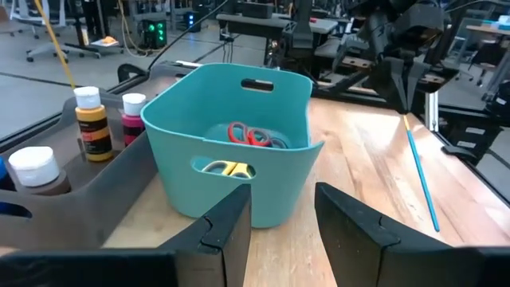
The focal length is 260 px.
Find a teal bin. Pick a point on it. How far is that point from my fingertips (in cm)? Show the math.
Where the fingertips would meet: pixel (281, 191), depth ≈ 11.0 cm
Teal bin: pixel (183, 172), depth ≈ 24.7 cm
Ahead = object depth - fingertip depth = 24.7 - 11.0 = 13.7 cm
Right of the fingertips ≈ -8.0 cm
Down from the fingertips ≈ 0.6 cm
Straight-line distance = √(ahead² + right² + down²) = √(13.7² + (-8.0)² + 0.6²) = 15.9 cm
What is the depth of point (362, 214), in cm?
7.4
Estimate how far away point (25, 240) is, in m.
0.228
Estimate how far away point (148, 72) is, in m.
0.676
